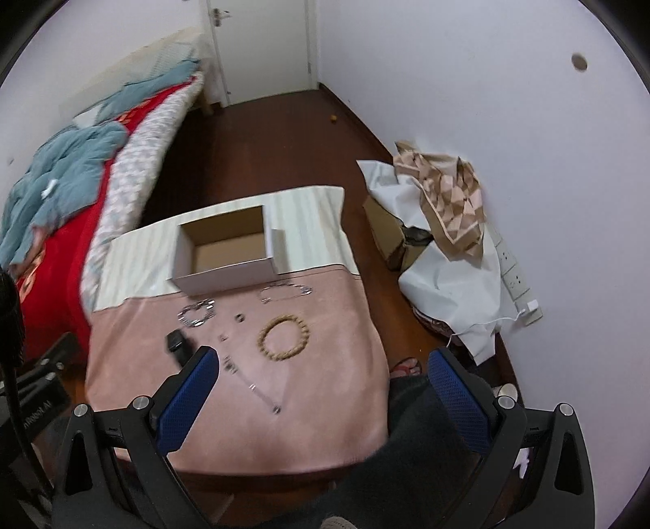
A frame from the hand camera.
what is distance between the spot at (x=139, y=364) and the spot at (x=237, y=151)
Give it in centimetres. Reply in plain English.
The distance from the spot at (x=139, y=364) to the spot at (x=237, y=151) is 142.4 centimeters.
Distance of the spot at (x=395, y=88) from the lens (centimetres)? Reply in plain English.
The distance between the lens and the spot at (x=395, y=88) is 88.9 centimeters.
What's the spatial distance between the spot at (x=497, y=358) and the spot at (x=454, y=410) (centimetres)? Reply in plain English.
distance from the spot at (x=497, y=358) to the spot at (x=454, y=410) is roughly 89.4 centimeters
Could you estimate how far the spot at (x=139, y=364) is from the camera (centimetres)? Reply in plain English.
The distance between the lens and the spot at (x=139, y=364) is 34.4 centimeters.
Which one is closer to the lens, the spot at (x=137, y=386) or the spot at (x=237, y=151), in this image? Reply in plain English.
Out of the spot at (x=137, y=386) and the spot at (x=237, y=151), closest to the camera is the spot at (x=137, y=386).
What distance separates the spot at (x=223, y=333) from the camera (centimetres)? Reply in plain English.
Looking through the camera, the spot at (x=223, y=333) is about 38.0 centimeters away.
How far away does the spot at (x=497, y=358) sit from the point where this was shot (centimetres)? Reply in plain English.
The photo places the spot at (x=497, y=358) at a depth of 71.4 centimeters.
